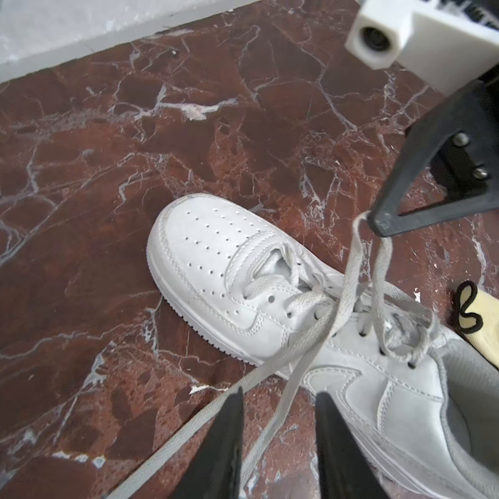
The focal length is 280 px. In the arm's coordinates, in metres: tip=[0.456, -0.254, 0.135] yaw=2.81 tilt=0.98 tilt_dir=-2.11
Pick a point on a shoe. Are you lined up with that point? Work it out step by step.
Shoe: pixel (385, 378)
Spot straight below the gripper: (225, 408)
Error right in the image ≈ 0.065 m
Error up in the image ≈ 0.012 m
Image right, in the arm's axes = (cos(yaw), sin(yaw)) = (cos(2.81), sin(2.81)) = (-0.946, 0.326)
Image up, in the arm's axes = (-sin(yaw), cos(yaw)) = (-0.326, -0.946)
Move = error right × image right + error up × image up = 0.065 × (-0.946, 0.326) + 0.012 × (-0.326, -0.946) = (-0.065, 0.010) m
Goal = tip + move = (0.456, -0.254) + (-0.065, 0.010) = (0.391, -0.244) m
Length of the move = √((-0.065)² + 0.010²) = 0.066 m
Lined up (within 0.02 m)? 0.066 ≥ 0.02, so no
